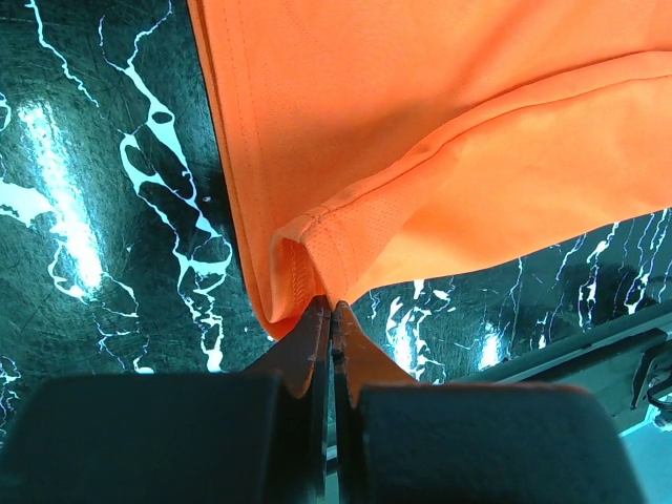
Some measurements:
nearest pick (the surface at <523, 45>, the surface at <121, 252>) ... surface at <121, 252>
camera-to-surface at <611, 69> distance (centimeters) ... 22.7
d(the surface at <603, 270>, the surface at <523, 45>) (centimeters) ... 20.0
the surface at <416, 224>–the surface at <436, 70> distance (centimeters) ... 7.5
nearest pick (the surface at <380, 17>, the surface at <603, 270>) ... surface at <380, 17>
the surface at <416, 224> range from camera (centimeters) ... 21.3
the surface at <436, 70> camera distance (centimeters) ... 19.8
